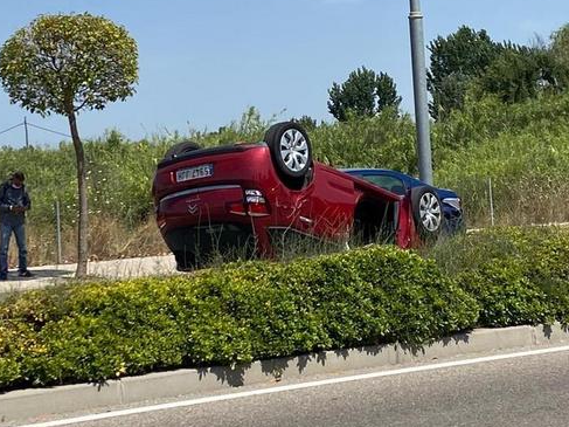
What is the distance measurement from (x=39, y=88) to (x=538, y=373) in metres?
8.00

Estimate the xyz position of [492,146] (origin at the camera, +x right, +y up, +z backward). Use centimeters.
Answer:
(703, 225, -2884)

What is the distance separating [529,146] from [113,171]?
13.6 m

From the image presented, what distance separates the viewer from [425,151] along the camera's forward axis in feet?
39.1

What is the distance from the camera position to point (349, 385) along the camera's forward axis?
22.0 feet

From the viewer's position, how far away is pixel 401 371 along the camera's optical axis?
280 inches

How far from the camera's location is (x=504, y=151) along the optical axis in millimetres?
27667

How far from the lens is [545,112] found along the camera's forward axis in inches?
1277

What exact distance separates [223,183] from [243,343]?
7.89 ft

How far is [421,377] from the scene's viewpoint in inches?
271

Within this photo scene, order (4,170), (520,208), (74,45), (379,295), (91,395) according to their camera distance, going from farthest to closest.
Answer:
(4,170) > (520,208) > (74,45) > (379,295) > (91,395)

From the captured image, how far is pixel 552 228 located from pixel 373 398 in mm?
4542

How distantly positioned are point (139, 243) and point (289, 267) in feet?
34.5

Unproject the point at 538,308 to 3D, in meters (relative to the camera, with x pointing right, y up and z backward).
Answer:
(2.39, -0.89, -8.04)

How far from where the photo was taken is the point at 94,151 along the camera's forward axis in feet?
91.9

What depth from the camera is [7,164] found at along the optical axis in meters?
29.6

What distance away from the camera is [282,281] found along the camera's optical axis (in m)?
7.36

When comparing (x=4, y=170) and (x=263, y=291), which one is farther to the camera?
(x=4, y=170)

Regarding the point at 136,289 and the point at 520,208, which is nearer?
the point at 136,289

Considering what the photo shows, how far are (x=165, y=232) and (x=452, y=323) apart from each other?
11.3ft

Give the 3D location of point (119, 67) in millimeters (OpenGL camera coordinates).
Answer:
(-2310, 2048, -12033)

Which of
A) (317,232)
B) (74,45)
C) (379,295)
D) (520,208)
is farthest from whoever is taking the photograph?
(520,208)

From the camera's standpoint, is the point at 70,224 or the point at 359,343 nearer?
the point at 359,343
